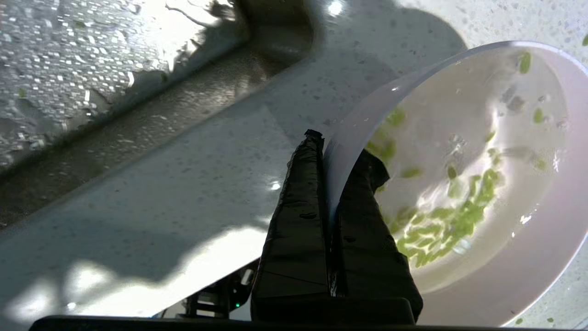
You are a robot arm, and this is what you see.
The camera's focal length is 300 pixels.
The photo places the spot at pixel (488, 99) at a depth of 0.151 metres.
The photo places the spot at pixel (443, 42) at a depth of 0.207 metres.
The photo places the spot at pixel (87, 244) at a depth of 0.191 metres.
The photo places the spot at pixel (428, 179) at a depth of 0.167 metres.
